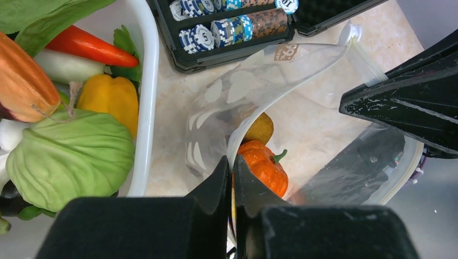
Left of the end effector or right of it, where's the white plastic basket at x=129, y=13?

left

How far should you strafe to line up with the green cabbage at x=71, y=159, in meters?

left 0.131

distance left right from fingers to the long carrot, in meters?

left 0.174

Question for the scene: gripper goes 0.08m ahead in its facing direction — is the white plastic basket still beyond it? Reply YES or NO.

YES.

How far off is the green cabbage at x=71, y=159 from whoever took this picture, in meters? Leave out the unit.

0.187

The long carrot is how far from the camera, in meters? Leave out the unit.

0.254

